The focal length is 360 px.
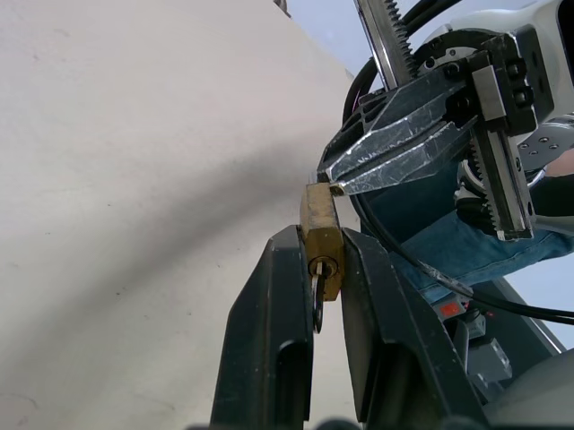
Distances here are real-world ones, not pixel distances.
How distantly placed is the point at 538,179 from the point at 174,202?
0.250 meters

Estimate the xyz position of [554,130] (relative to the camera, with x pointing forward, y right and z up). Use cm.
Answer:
(18.8, 14.4, 4.7)

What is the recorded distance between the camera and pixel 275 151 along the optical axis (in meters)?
0.343

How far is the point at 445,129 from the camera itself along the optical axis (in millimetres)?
130

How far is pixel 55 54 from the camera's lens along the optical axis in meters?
0.228

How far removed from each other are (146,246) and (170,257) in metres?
0.015

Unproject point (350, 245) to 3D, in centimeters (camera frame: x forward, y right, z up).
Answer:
(8.9, 1.6, -0.7)

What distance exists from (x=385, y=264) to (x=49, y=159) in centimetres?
19.3

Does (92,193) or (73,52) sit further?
(73,52)

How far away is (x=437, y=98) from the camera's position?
0.128m

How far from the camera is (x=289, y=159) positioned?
0.350 meters

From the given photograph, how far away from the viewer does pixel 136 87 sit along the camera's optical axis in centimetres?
26.4

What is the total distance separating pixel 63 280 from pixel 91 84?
14.1 cm

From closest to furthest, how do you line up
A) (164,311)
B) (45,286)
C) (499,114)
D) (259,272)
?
(259,272), (499,114), (45,286), (164,311)

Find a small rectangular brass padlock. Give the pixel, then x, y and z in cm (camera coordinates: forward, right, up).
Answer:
(322, 235), at (8.9, 0.9, -0.4)

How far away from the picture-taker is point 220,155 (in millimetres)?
287

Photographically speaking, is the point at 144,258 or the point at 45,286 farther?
the point at 144,258

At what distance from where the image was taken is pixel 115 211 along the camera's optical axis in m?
0.202
